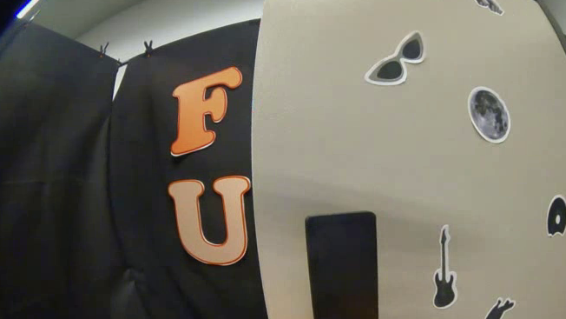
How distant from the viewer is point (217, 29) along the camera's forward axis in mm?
1040

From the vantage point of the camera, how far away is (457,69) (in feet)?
0.540

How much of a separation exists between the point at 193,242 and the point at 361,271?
33.10 inches

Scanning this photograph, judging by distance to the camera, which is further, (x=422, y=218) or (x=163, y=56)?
(x=163, y=56)

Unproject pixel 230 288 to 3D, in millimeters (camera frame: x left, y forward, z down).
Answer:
(187, 805, 446)

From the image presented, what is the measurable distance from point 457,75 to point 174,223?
0.929 meters

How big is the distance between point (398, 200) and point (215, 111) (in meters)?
0.839

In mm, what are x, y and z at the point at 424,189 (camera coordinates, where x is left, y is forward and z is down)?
(-84, 154, 19)

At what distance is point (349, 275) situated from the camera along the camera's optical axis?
125mm

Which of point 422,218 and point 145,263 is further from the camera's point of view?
point 145,263

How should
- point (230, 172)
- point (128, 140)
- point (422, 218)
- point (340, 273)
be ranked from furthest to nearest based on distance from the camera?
point (128, 140), point (230, 172), point (422, 218), point (340, 273)

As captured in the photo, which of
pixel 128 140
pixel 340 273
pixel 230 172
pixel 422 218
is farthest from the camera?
pixel 128 140

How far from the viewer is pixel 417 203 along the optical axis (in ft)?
0.502

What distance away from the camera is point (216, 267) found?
0.827 m

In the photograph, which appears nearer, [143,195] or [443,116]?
[443,116]

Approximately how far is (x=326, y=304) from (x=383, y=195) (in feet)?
0.252

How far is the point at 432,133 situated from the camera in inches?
6.28

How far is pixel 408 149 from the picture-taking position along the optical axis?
0.158 m

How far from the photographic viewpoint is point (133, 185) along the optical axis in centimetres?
96.6

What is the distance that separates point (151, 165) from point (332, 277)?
0.979 metres

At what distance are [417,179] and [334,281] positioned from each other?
85 millimetres

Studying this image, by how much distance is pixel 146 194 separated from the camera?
0.947 m

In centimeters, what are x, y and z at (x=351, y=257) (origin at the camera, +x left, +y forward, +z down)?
(-3.2, 12.8, 5.4)
